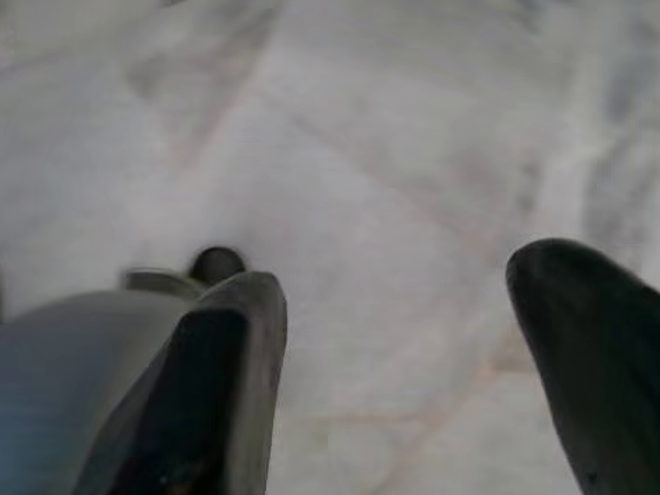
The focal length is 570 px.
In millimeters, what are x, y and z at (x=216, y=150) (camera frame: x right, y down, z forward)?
(-122, -103, 608)

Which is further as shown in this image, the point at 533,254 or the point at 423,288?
the point at 423,288

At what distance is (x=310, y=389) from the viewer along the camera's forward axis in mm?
652

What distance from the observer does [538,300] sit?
0.09m

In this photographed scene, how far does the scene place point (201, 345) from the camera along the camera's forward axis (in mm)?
66

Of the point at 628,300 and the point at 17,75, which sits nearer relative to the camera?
the point at 628,300

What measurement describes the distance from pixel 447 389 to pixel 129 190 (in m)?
0.43

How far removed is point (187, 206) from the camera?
24.06 inches

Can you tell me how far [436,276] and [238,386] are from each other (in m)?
0.60

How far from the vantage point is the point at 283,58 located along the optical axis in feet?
1.98

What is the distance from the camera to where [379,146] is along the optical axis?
2.050 feet

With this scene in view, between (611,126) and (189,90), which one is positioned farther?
(611,126)

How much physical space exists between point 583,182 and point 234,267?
16.43 inches

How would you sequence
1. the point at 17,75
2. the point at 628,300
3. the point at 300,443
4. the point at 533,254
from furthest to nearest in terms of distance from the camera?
the point at 300,443 > the point at 17,75 > the point at 533,254 > the point at 628,300

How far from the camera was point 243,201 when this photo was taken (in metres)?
0.62

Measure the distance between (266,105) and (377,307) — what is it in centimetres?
25.6

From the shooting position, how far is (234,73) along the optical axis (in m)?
0.60

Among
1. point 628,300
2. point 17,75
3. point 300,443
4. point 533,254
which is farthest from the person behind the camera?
point 300,443

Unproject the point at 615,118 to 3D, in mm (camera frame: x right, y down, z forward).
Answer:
(348, -157, 689)

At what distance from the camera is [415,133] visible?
627 millimetres

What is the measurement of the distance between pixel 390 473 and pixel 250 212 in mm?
355

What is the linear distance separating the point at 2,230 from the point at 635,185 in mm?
723

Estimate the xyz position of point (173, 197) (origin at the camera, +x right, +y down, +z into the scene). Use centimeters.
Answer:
(-16.9, -5.4, 60.8)
